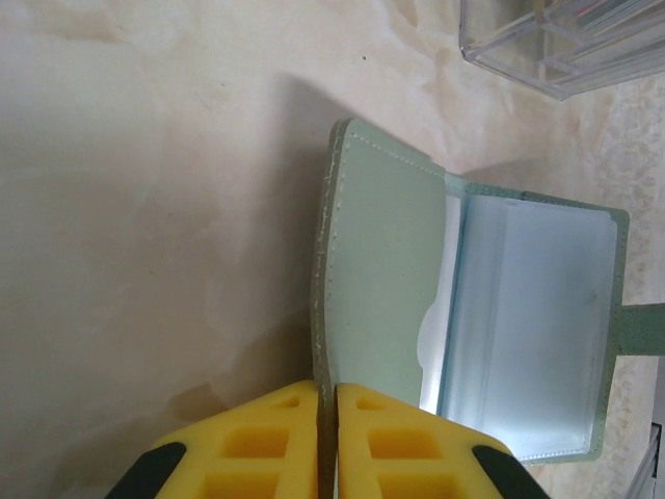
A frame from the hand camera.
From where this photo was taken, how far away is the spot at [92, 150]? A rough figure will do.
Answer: 7 centimeters or so.
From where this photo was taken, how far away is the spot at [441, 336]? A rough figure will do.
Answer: 14 centimeters or so.
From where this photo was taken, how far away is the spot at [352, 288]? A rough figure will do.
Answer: 9 centimeters or so.
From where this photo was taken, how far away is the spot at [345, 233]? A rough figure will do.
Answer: 9 centimeters or so.
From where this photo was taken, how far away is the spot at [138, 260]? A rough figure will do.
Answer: 7 centimeters or so.
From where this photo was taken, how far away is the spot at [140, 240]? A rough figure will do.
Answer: 7 centimeters or so.
